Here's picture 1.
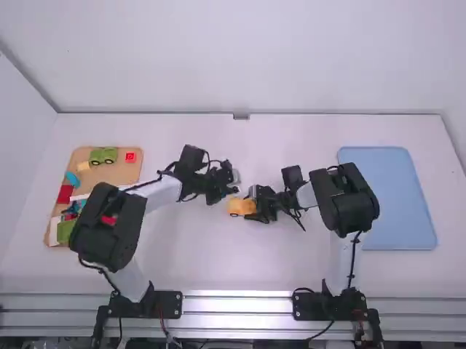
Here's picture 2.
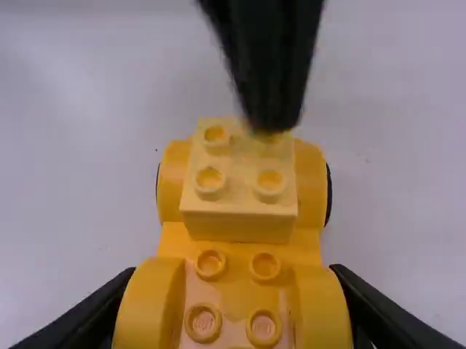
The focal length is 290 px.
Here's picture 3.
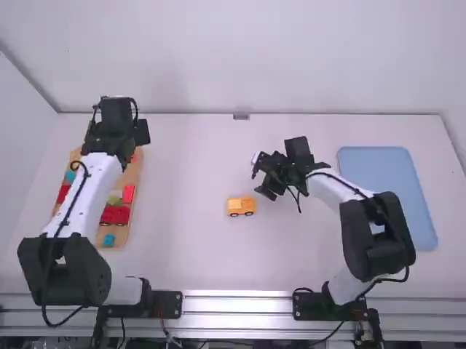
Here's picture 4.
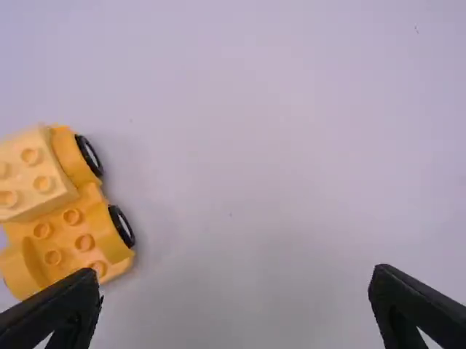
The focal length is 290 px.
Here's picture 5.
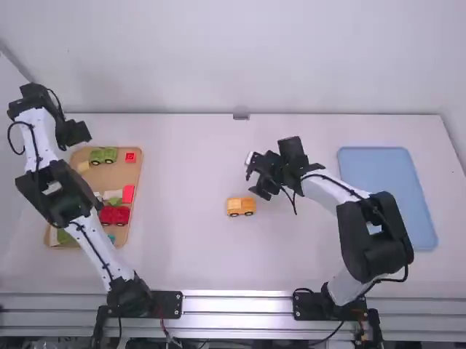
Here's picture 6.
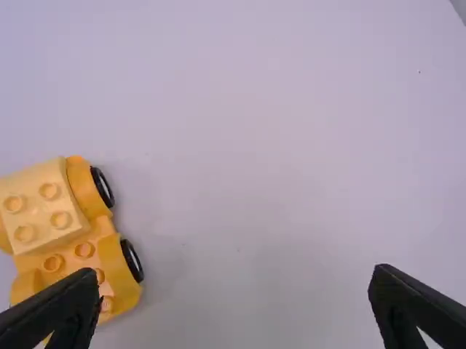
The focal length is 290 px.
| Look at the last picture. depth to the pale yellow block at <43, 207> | 14.3 centimeters |
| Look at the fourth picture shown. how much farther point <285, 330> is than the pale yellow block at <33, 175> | 3.4 centimeters |
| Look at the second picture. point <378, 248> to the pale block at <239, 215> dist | 6.4 centimeters |
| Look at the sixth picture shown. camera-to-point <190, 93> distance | 21.8 centimeters |
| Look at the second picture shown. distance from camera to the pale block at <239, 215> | 7.8 centimeters |
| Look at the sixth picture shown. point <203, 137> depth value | 20.9 centimeters |
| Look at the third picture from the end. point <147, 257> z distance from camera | 17.6 centimeters |
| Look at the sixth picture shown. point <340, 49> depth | 25.6 centimeters |
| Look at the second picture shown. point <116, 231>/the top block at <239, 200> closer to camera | the top block at <239, 200> |
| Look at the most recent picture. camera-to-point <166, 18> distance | 23.3 centimeters |
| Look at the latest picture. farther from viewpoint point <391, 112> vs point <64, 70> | point <391, 112> |
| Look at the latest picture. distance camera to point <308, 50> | 24.9 centimeters |
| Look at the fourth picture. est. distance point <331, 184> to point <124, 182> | 14.2 centimeters |
